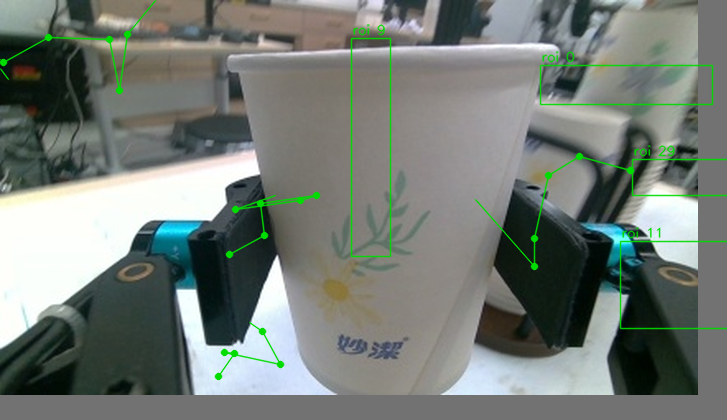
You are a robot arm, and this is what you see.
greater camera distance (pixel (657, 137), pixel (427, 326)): pixel (657, 137)
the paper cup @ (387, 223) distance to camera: 0.062 m
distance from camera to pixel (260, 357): 0.192 m
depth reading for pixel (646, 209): 0.440 m
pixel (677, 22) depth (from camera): 0.212 m
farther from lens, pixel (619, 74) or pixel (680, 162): pixel (680, 162)
